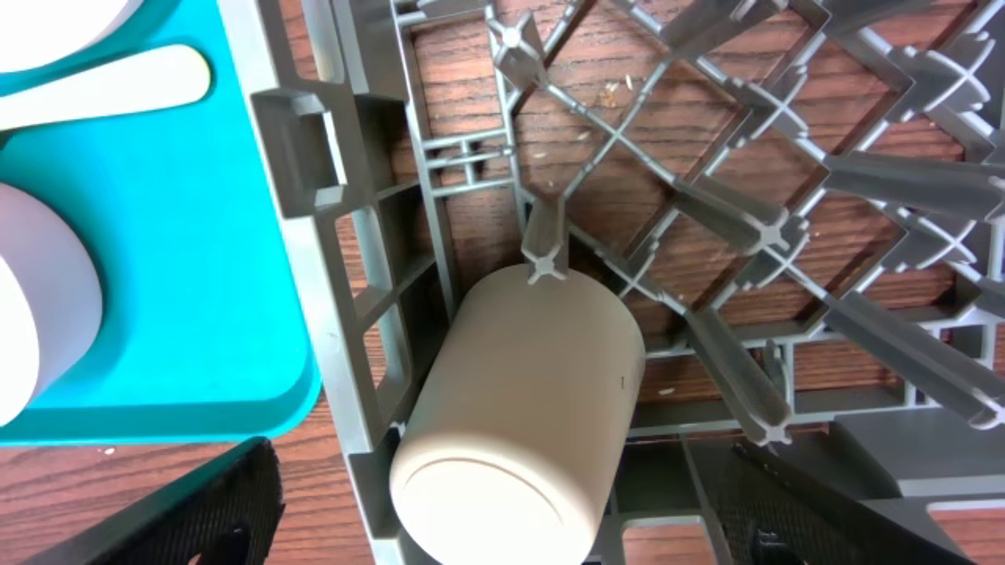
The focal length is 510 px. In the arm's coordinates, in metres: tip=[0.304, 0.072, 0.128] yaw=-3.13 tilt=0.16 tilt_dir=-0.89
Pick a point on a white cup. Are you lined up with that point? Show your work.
White cup: at (507, 455)
Spot straight below the gripper: (517, 345)
Offset right in the image ≈ 0.000 m
Offset up in the image ≈ -0.016 m
Image right, in the arm's axes = (cos(yaw), sin(yaw)) = (cos(-3.13), sin(-3.13)) = (-1.000, -0.012)
Image up, in the arm's axes = (-sin(yaw), cos(yaw)) = (0.012, -1.000)
Move = offset right × image right + offset up × image up = 0.000 × (-1.000, -0.012) + (-0.016) × (0.012, -1.000) = (0.000, 0.016) m
New position = tip + move = (0.304, 0.072) + (0.000, 0.016) = (0.304, 0.088) m
Distance to move = √(0.000² + 0.016²) = 0.016 m
Lined up (within 0.02 m)? 0.016 < 0.02, so yes
